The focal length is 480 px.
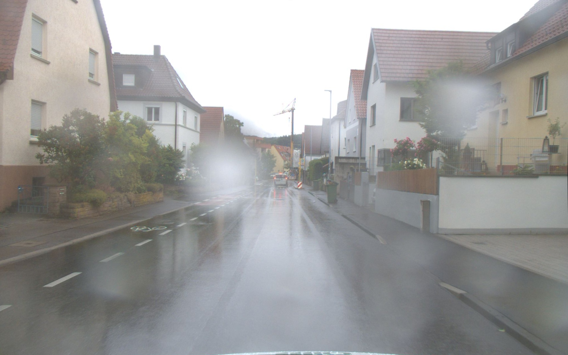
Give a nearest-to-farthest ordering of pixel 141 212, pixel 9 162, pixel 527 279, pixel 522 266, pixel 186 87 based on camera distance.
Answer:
pixel 527 279
pixel 522 266
pixel 9 162
pixel 141 212
pixel 186 87

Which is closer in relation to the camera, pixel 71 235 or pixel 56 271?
pixel 71 235

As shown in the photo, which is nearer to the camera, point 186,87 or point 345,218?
point 345,218

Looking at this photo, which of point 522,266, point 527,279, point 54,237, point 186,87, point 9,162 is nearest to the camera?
point 527,279

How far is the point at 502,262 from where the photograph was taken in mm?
8199

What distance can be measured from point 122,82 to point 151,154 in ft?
66.8

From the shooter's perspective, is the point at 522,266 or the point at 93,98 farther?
the point at 93,98

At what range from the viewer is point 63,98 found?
18.7 m

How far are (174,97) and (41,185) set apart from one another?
842 inches

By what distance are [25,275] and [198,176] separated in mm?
21507

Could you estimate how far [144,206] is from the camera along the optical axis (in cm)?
2150

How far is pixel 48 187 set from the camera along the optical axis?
1461 cm

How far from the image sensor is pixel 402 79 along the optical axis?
2798cm

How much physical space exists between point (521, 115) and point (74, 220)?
51.3 ft

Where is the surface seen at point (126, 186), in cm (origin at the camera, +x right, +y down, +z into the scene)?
(-726, 51, 2140)

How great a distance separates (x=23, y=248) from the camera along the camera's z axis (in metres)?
9.68

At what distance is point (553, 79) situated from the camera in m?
15.2

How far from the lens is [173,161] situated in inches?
1427

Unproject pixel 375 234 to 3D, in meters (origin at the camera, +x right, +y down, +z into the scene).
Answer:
(2.28, 1.50, 12.53)

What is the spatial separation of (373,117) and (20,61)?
23.1m

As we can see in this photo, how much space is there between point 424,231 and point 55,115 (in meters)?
14.0

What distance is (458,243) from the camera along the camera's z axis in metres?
10.6

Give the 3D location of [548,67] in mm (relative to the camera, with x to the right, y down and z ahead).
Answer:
(8473, -3344, 15595)
